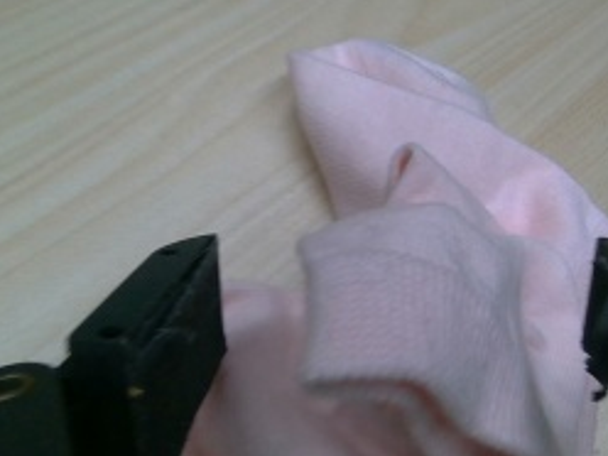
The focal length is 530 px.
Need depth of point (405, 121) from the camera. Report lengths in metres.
Roughly 0.140 metres.
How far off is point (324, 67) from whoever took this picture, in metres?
Roughly 0.153 metres.
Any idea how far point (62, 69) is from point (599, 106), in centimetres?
Roughly 17.3 centimetres.
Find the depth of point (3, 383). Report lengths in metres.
Roughly 0.067 metres.
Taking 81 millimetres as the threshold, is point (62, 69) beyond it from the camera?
Yep.
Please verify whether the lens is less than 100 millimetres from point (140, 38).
Nope.
